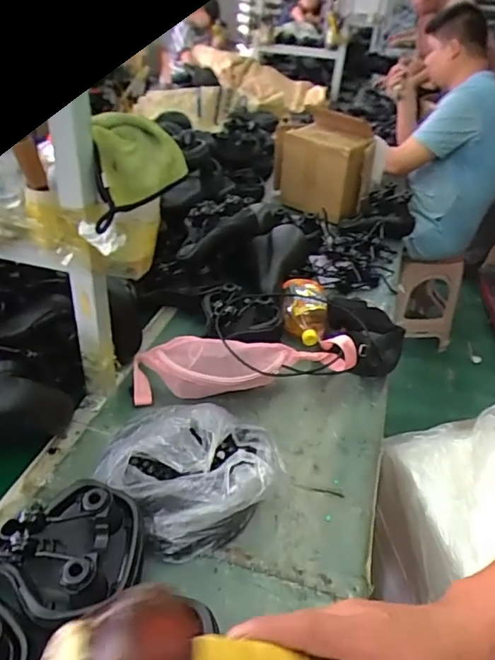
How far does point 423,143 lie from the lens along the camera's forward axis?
1795mm

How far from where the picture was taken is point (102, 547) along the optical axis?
0.642m

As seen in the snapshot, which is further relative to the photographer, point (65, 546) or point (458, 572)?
point (458, 572)

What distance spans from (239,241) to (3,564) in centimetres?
88.7

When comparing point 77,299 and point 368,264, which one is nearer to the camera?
point 77,299

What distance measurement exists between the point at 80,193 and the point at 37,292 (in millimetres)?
226

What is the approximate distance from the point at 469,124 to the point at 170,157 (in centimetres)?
145.8

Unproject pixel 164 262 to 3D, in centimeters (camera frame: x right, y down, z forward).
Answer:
(-20.1, -16.4, 124.3)

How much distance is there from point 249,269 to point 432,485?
69.6cm

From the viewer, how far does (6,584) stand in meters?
0.609

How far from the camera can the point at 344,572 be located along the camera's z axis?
0.701 meters

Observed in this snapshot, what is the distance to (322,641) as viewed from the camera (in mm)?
322

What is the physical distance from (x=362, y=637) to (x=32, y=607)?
1.383 ft

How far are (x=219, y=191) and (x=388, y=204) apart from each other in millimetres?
570

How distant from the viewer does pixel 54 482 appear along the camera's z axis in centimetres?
80.9

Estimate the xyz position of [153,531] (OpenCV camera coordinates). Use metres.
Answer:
(-0.129, 0.277, 0.704)

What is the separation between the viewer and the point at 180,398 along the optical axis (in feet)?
3.200

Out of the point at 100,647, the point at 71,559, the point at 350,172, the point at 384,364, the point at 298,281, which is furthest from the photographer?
the point at 350,172

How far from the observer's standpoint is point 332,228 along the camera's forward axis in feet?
5.199

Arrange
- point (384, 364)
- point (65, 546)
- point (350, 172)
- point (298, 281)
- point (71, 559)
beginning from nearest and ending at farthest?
1. point (71, 559)
2. point (65, 546)
3. point (384, 364)
4. point (298, 281)
5. point (350, 172)

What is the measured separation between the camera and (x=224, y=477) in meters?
0.702

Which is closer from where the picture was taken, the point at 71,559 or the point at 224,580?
the point at 71,559

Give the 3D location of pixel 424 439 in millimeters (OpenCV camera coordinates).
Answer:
(386, 238, 1117)
